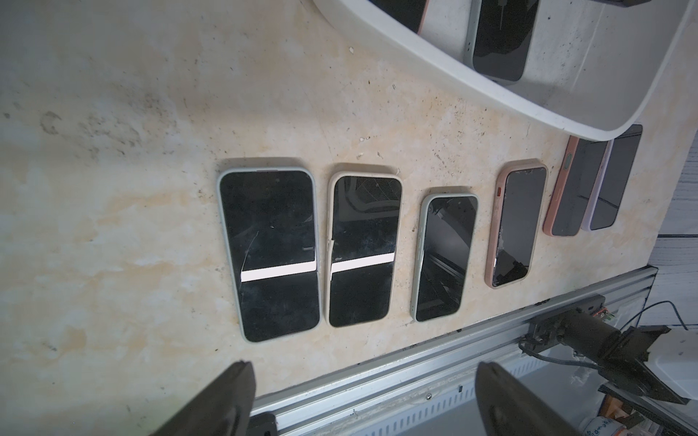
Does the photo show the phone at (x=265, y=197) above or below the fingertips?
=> above
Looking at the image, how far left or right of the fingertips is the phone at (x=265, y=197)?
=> 7.2 centimeters left
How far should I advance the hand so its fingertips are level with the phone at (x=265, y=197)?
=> 12.1 centimeters
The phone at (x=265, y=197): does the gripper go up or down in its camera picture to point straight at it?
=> up
